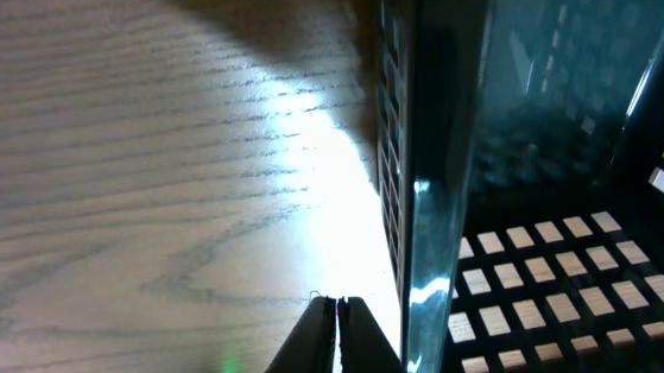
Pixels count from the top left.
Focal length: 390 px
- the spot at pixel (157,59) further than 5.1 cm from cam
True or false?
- True.
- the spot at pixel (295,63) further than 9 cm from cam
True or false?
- True.
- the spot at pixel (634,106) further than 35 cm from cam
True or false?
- False.
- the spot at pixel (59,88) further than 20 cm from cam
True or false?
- False.
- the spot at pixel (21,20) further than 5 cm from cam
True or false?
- True.
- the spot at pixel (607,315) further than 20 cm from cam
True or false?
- False.
